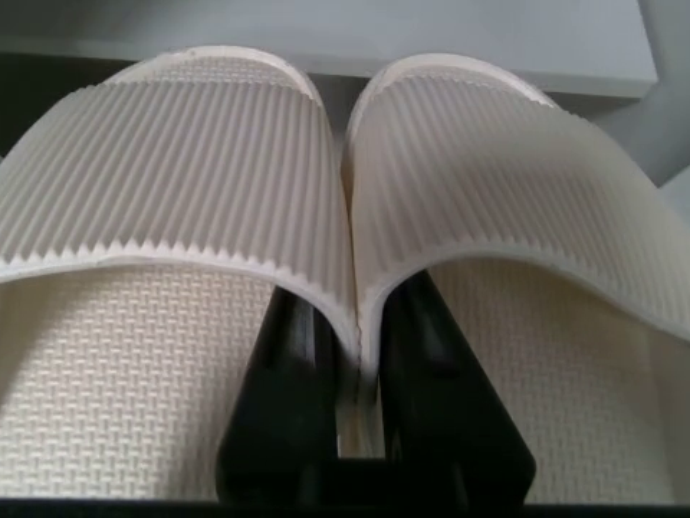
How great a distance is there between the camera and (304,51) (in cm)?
21.7

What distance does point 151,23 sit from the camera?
22.4cm

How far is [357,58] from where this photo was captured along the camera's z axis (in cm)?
21.7

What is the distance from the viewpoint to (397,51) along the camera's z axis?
221 mm

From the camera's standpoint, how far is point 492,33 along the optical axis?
226 mm

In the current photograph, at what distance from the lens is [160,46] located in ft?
0.737

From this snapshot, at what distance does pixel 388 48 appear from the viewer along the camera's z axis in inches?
8.62

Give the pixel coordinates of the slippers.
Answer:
[189, 202]

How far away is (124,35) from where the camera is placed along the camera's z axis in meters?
0.223
